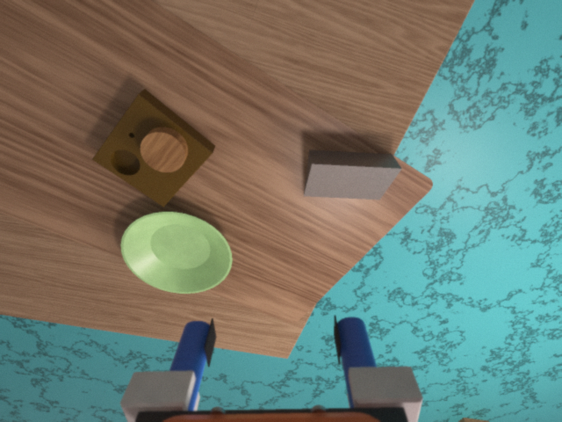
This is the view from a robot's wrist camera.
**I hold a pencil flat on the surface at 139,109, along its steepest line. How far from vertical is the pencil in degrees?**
90

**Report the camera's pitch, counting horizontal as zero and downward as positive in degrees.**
55

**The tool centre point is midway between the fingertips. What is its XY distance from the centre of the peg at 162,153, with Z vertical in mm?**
113

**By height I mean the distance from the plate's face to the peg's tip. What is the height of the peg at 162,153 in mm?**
14

